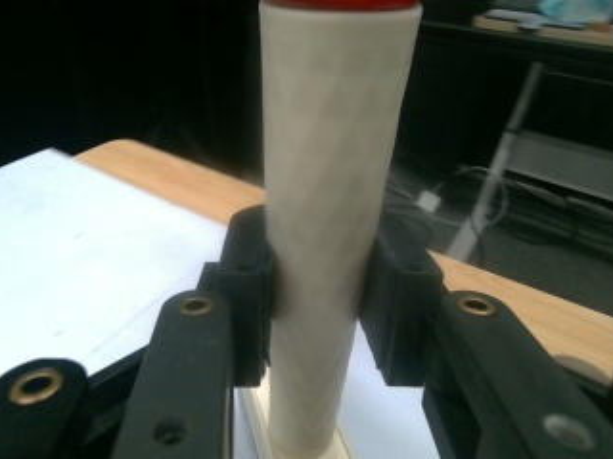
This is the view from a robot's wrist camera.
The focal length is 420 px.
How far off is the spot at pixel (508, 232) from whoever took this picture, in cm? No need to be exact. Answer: 158 cm from the camera.
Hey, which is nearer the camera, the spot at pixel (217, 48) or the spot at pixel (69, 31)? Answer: The nearer one is the spot at pixel (69, 31).
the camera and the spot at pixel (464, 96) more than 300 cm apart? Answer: No
